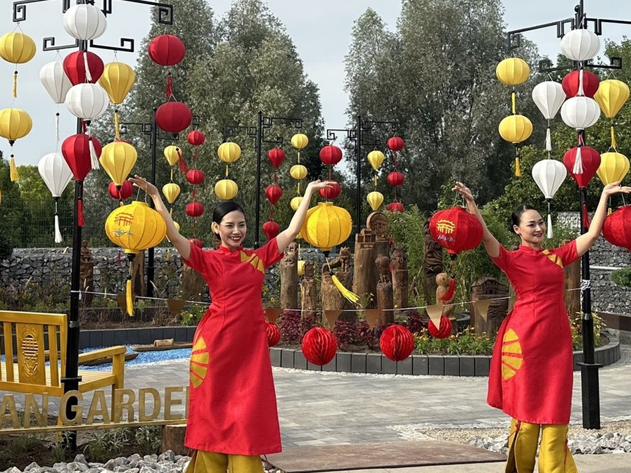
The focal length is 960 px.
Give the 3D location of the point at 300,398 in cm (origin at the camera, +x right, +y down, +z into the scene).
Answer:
(-15, 166, 1016)

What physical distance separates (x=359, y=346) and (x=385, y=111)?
2054cm

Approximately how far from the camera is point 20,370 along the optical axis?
21.5ft

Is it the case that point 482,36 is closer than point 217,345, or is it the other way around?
point 217,345

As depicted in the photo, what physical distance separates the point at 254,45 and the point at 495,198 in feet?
33.7

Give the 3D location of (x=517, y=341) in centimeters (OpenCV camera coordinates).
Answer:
(111, 57, 536)

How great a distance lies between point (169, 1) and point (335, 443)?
2830 centimetres

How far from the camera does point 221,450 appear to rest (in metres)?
4.84

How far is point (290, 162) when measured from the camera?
1167 inches

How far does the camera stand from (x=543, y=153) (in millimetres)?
27799

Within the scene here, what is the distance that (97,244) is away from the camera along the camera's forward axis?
2740 centimetres

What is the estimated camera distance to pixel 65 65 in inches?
263

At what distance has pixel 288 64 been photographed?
3212 cm

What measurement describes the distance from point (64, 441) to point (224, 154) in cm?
1053

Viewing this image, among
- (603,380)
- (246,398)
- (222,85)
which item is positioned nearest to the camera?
(246,398)

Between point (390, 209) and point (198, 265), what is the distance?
13644 mm

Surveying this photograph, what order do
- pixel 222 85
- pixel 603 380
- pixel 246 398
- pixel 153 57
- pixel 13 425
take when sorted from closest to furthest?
pixel 246 398, pixel 13 425, pixel 153 57, pixel 603 380, pixel 222 85

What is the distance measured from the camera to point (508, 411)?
5459mm

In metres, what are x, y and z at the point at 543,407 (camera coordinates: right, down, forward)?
(1.21, 0.90, 5.25)

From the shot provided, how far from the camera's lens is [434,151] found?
32.0 meters

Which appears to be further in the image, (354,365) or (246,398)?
(354,365)

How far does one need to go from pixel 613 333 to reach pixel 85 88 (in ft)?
34.0

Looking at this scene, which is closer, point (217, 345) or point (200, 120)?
point (217, 345)
